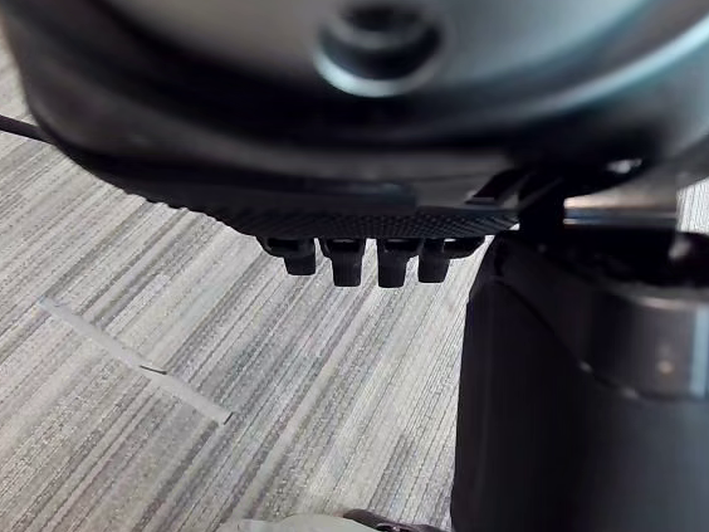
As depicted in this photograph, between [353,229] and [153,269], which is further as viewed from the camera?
[153,269]

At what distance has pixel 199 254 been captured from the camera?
26.54 inches

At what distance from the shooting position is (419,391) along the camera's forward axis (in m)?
0.584

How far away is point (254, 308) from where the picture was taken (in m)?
0.636

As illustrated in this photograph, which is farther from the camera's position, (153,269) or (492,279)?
(153,269)

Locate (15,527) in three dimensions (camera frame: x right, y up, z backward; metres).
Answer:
(-0.459, -0.353, -0.485)

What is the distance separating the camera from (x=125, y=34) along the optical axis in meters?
0.046

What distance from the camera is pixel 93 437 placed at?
53.9 centimetres

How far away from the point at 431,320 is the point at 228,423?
0.365 metres

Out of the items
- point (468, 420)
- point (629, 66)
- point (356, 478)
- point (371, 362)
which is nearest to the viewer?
point (629, 66)

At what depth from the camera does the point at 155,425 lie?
0.549 meters

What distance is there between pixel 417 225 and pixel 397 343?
57.0cm

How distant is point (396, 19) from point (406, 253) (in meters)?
0.070

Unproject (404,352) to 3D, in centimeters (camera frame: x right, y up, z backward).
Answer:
(8.3, -14.6, -61.1)

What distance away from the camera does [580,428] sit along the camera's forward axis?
4.1 cm

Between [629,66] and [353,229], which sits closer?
[629,66]

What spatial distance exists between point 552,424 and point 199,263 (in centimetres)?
69.0

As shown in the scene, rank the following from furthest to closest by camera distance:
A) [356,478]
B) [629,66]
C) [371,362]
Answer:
[371,362] → [356,478] → [629,66]

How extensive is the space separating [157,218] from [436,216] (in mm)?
741

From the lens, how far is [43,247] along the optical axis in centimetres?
66.7

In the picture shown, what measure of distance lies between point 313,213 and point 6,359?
0.755 m

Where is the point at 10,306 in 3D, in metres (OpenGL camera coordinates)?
(-0.555, -0.066, -0.619)

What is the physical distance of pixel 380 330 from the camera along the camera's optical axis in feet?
2.058
